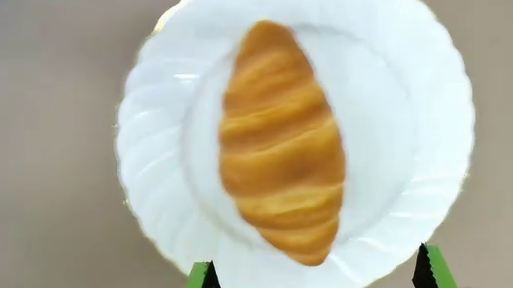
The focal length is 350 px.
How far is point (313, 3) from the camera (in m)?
0.18
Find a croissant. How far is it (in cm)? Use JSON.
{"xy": [282, 158], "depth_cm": 17.0}
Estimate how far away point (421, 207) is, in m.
0.23
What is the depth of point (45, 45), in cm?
17.2
